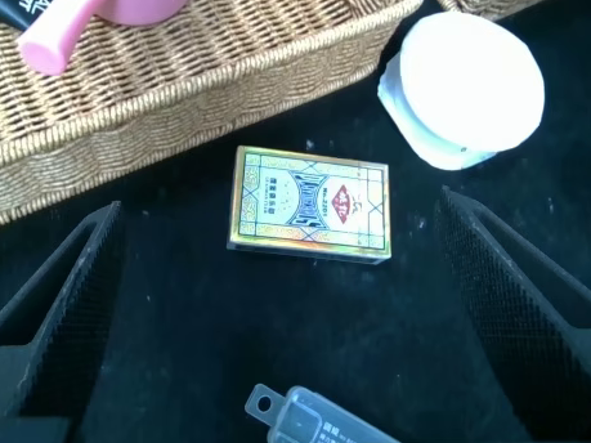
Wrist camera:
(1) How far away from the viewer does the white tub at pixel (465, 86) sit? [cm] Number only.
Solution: 27.9
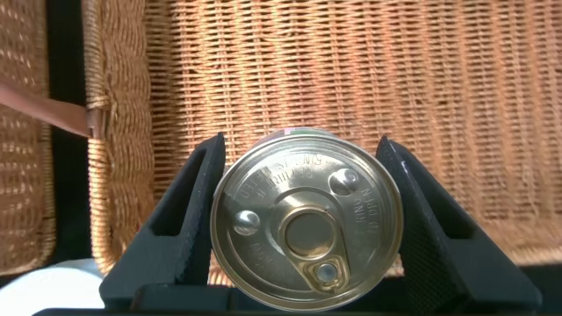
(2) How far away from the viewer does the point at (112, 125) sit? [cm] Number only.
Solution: 16.8
